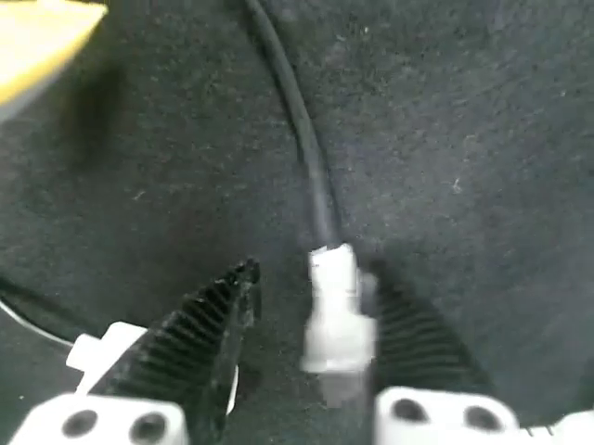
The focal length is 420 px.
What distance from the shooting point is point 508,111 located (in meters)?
0.118

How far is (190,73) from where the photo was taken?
11.6 centimetres

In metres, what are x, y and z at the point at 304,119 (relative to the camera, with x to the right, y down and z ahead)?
(0.004, -0.028, 0.120)

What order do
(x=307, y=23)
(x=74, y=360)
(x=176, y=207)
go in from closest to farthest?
(x=307, y=23), (x=176, y=207), (x=74, y=360)

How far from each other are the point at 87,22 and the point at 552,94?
12.5 centimetres

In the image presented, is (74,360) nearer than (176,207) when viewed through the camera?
No

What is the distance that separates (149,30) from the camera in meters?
0.112

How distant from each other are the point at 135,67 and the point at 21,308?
0.095m

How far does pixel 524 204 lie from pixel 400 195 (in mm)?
38

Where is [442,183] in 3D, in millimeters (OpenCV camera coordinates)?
(45, -10, 126)

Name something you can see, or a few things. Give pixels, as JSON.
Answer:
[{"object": "corded plug", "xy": [337, 315]}]

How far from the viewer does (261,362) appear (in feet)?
0.513

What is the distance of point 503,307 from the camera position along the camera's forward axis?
14.3 centimetres

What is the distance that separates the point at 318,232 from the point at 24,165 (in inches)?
3.61

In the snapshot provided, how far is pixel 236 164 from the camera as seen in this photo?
0.126m

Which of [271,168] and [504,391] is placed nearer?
[271,168]

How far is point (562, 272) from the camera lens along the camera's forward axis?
0.137 metres

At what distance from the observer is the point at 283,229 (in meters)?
0.134
